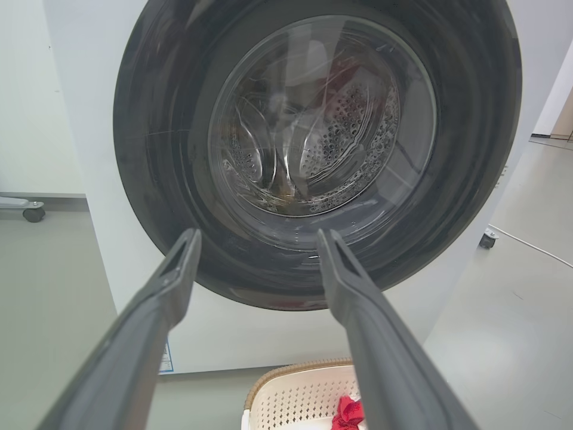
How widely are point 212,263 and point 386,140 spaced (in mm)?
315

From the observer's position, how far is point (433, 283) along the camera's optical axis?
0.581 m

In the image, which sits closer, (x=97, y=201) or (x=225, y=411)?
(x=97, y=201)

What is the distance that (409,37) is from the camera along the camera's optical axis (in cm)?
35.6

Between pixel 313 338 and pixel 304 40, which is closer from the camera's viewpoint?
pixel 304 40

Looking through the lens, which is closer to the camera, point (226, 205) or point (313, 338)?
point (226, 205)

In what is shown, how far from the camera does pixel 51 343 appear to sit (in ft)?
1.766

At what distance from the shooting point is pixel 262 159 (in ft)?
1.428

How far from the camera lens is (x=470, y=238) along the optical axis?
529 mm

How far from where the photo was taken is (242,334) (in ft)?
1.828

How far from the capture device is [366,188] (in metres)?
0.475

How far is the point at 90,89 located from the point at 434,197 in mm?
470

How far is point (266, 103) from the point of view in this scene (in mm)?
395

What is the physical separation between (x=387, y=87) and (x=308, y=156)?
13.6 centimetres

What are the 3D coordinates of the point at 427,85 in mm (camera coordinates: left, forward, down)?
(-176, 387, -163)

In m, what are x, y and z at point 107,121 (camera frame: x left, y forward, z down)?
(0.204, 0.315, -0.108)

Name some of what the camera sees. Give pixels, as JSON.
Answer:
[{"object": "basket", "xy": [292, 390]}]

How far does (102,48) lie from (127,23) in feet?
0.122
